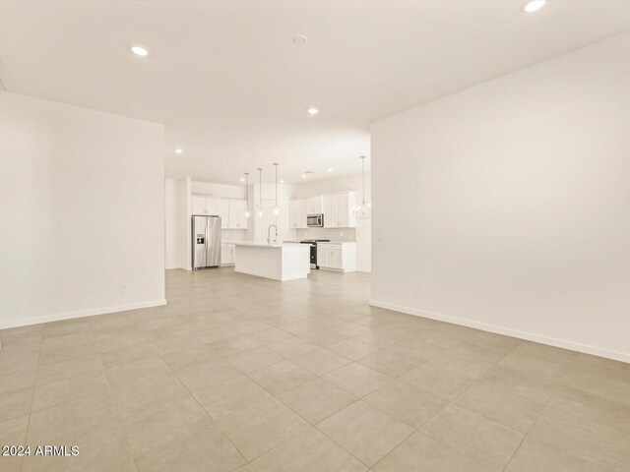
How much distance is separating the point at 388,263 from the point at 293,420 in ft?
10.2

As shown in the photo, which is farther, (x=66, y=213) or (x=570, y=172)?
(x=66, y=213)

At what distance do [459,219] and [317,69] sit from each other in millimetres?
2590

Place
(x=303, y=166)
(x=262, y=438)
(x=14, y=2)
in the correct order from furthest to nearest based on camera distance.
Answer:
(x=303, y=166), (x=14, y=2), (x=262, y=438)

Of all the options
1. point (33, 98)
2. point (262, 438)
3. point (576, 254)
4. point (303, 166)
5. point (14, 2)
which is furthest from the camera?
point (303, 166)

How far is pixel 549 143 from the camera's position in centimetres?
312

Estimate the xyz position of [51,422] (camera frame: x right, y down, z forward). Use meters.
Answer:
(-1.71, 1.21, 1.88)

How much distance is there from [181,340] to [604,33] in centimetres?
530

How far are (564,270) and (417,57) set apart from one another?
2.74 meters

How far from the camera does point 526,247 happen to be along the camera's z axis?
3.29 m

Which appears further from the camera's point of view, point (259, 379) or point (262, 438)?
point (259, 379)

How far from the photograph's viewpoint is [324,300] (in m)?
5.23

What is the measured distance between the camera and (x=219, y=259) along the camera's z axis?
32.9 feet

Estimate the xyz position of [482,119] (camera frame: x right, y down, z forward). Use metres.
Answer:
(2.09, -1.45, 3.61)

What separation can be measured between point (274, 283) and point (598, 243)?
570 cm

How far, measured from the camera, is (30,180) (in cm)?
384

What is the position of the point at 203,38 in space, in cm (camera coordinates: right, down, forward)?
(-106, -187, 274)

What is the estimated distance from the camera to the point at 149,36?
2.71 metres

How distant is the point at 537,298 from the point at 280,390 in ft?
9.67

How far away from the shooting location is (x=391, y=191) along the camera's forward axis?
181 inches

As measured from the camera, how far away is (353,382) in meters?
2.38

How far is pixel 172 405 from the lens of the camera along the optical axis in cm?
206

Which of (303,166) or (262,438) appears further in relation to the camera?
(303,166)
